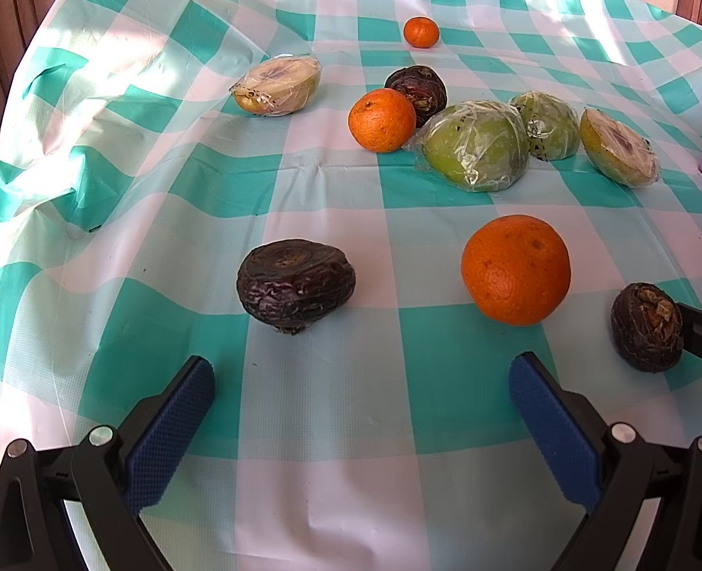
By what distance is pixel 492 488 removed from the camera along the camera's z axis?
9.0cm

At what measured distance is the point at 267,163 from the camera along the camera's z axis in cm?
19.5

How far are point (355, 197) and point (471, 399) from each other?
0.111 metres

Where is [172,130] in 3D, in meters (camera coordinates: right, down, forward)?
(-0.143, -0.120, 0.236)

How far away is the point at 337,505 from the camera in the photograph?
9.1 centimetres

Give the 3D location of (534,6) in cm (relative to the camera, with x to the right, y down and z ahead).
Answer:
(29.0, -43.8, 37.7)

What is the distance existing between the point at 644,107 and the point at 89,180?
1.878 feet

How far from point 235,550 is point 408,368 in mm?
84

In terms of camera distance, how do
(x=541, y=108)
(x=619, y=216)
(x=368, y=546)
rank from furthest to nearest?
(x=541, y=108)
(x=619, y=216)
(x=368, y=546)

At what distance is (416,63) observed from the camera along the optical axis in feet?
1.020

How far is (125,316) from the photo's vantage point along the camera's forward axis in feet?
0.359

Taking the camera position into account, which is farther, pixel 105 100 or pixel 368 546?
pixel 105 100

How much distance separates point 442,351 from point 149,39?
32.6cm

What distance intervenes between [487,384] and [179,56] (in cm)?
34.8

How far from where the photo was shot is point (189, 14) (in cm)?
24.0

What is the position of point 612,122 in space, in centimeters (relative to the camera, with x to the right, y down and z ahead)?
(17.5, -10.6, 17.1)

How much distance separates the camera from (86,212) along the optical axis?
0.544 ft

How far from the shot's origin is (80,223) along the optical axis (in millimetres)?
162

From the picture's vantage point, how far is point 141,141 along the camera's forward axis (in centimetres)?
22.0

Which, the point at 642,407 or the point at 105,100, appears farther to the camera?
the point at 105,100

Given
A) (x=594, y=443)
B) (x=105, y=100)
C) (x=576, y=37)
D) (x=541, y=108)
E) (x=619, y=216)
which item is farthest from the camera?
(x=576, y=37)

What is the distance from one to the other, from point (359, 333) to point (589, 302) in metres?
0.100

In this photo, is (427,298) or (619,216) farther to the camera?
(619,216)
